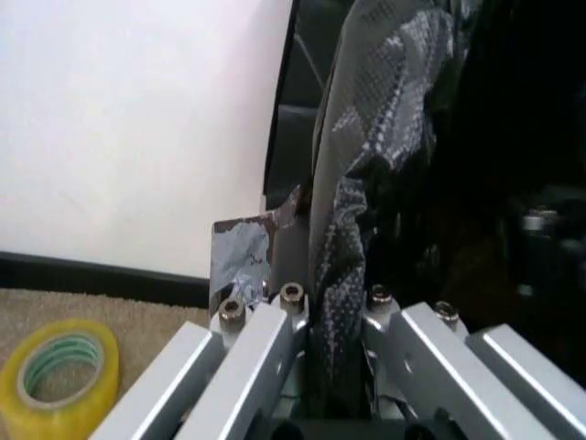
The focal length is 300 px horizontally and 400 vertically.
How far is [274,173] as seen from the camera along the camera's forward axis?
0.41 meters

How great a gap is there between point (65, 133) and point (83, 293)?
20.8 centimetres

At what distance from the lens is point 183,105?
39.6 centimetres

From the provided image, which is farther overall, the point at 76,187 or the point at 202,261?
the point at 202,261

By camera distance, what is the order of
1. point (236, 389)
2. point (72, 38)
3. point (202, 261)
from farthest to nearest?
1. point (202, 261)
2. point (72, 38)
3. point (236, 389)

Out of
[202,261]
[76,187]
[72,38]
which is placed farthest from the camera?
[202,261]

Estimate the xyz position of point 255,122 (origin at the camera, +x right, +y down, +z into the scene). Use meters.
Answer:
(-0.051, -0.107, 0.423)

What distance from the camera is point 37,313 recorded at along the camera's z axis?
0.44 m

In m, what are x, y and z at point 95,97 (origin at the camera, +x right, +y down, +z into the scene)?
(-0.250, -0.120, 0.374)

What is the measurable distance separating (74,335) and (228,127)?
0.30 m

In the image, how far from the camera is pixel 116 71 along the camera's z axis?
14.39 inches

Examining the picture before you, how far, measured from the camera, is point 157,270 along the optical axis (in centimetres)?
50.1

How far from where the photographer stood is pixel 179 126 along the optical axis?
0.41 meters

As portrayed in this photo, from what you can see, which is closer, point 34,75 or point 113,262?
point 34,75

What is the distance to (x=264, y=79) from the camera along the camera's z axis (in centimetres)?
40.0

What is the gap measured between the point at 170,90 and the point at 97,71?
8.6cm

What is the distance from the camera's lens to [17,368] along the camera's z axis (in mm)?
355

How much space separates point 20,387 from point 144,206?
214mm

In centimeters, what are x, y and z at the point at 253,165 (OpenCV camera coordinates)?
(-5.8, -6.5, 44.9)

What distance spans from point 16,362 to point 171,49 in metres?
0.34

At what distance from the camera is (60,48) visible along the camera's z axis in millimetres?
345

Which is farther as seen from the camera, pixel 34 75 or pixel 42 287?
pixel 42 287

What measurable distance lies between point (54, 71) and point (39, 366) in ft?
0.92
